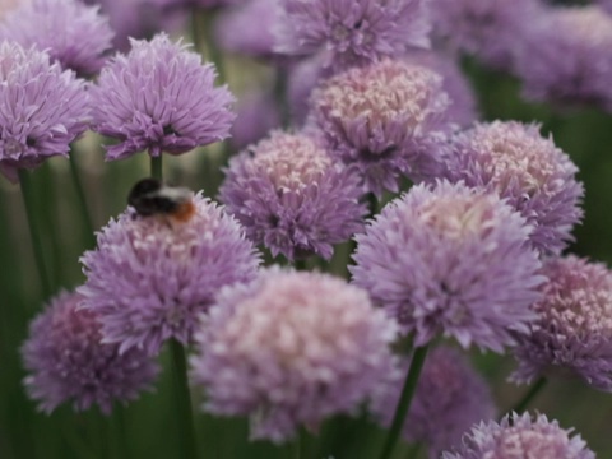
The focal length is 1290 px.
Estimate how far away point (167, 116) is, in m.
0.302
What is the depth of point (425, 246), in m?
0.264
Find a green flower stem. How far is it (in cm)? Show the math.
Location: (33, 230)
Opposite edges: (22, 168), (46, 296)
Size in the image = sqrt((46 - 22)^2 + (296 - 168)^2) = 130 px
Actual size: about 3.2 cm
Distance from the camera = focal length * actual size / size in the image = 1290 * 3.2 / 130 = 31.8 cm
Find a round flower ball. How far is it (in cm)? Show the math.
Location: (291, 352)
Opposite edges: (191, 375), (395, 329)
Size in the image = sqrt((395 - 191)^2 + (375 - 329)^2) = 209 px
Actual size: about 3.9 cm
Distance from the camera = focal length * actual size / size in the image = 1290 * 3.9 / 209 = 24.1 cm
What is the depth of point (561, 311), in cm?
30.3
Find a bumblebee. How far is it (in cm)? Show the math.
Location: (161, 200)
Opposite edges: (130, 193), (194, 209)
Size in the image = sqrt((194 - 130)^2 + (209 - 193)^2) = 66 px
Actual size: about 1.4 cm
Distance from the camera = focal length * actual size / size in the image = 1290 * 1.4 / 66 = 27.4 cm
